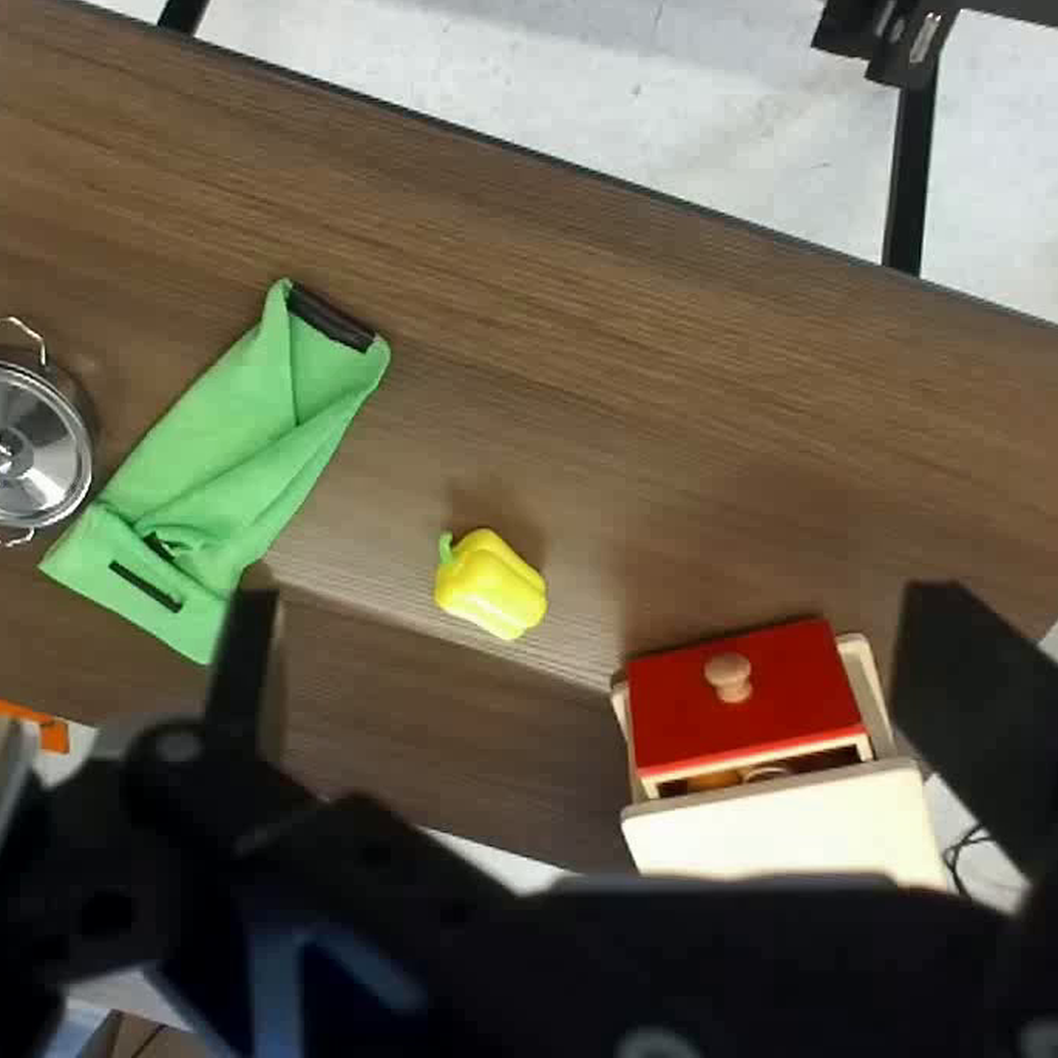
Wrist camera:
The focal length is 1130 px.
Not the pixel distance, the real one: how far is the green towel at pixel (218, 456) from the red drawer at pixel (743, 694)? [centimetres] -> That's roughly 31.7 cm.
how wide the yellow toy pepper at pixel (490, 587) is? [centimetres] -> Around 6.7 cm across.
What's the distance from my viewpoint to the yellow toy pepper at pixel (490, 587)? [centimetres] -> Around 62.4 cm.
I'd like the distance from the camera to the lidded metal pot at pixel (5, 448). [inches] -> 23.9 in or so.
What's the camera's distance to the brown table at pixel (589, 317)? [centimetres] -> Looks like 56.6 cm.
